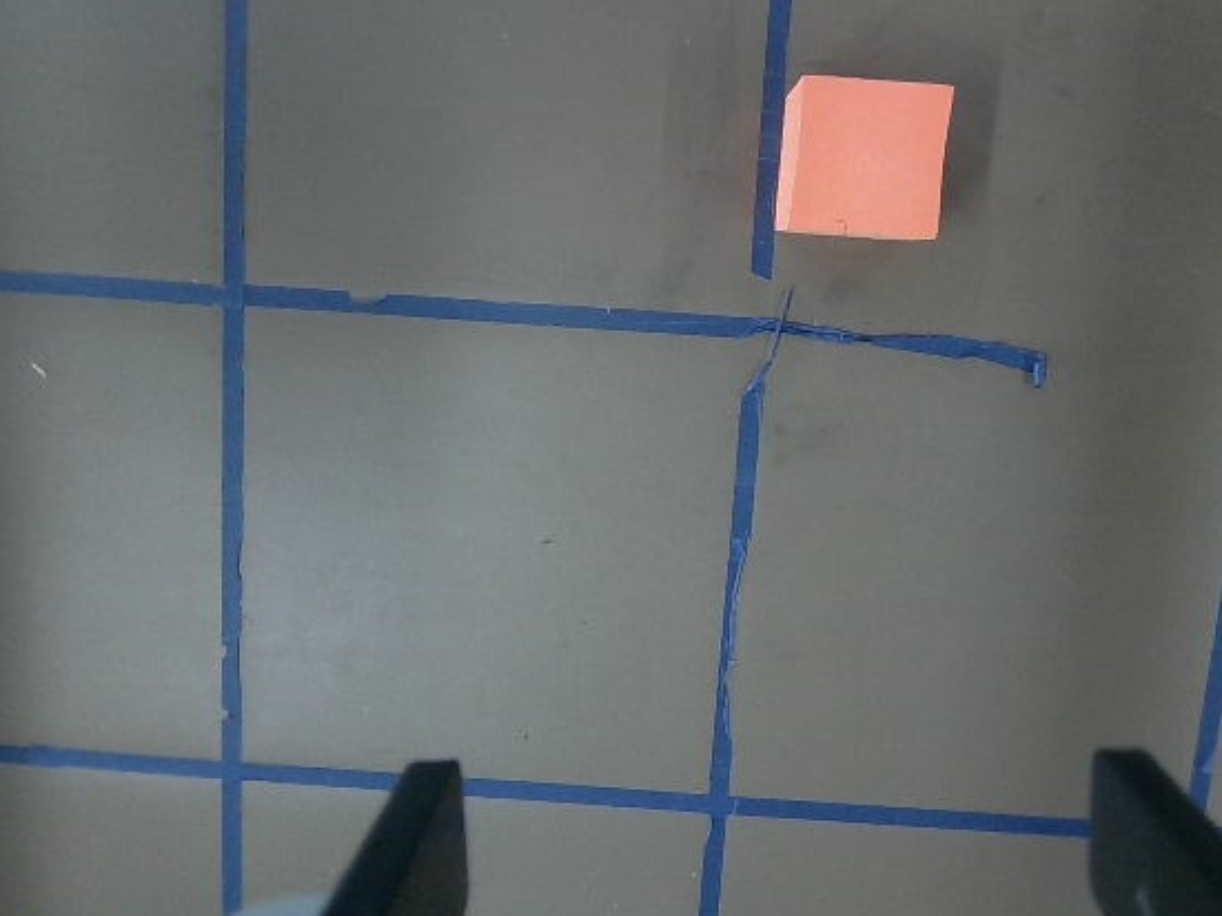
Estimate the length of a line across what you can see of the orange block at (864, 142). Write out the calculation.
Physical size ≈ 6.0 cm
Endpoints: (857, 235), (870, 80)
Size in the image = √((870 - 857)² + (235 - 80)²) = 156 px
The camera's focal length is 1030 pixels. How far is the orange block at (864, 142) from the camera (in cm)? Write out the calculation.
Depth = focal length · physical size / size in the image = 1030 · 6.0 / 156 = 39.6 cm
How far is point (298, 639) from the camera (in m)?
0.51
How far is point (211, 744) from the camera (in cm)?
51.4
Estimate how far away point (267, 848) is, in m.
0.52
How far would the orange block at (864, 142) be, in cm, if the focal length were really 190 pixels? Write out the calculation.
Depth = focal length · physical size / size in the image = 190 · 6.0 / 156 = 7.3 cm
